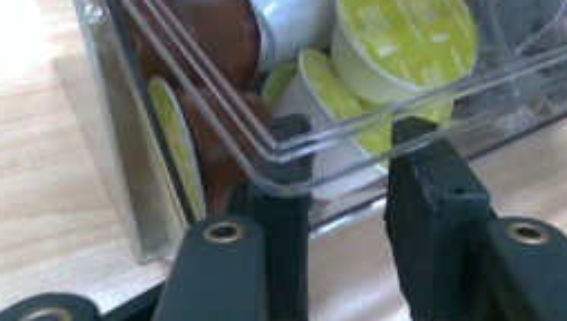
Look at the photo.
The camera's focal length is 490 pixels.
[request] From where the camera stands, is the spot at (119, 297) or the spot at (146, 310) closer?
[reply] The spot at (146, 310), I think.
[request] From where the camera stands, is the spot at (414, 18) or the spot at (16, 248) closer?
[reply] The spot at (414, 18), I think.
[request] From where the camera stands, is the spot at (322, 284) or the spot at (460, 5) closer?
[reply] The spot at (460, 5), I think.
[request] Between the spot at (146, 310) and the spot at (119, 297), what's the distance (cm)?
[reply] Around 12.3 cm.
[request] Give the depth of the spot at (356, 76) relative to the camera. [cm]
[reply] About 15.6 cm from the camera.
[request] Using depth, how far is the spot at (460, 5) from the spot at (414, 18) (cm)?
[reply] roughly 2.4 cm
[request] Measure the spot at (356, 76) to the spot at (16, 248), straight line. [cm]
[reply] roughly 14.4 cm
